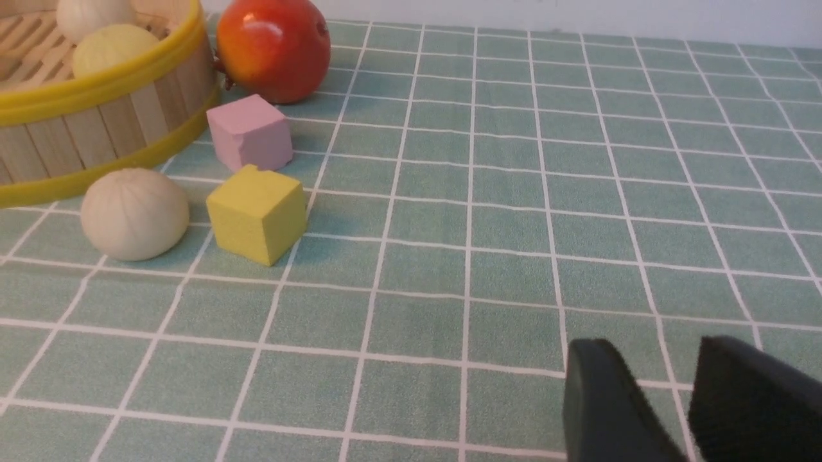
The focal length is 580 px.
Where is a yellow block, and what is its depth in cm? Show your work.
Position in the image: (255, 204)
Edges: (209, 195), (304, 231)
Apparent size = √((304 − 209)² + (231 − 195)²) = 102 px
True size ≈ 5.4 cm
Distance = focal length × true size ÷ apparent size = 580 × 5.4 ÷ 102 = 30.7 cm
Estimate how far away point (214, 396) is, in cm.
25.3
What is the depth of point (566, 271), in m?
0.318
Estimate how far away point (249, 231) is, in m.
0.297
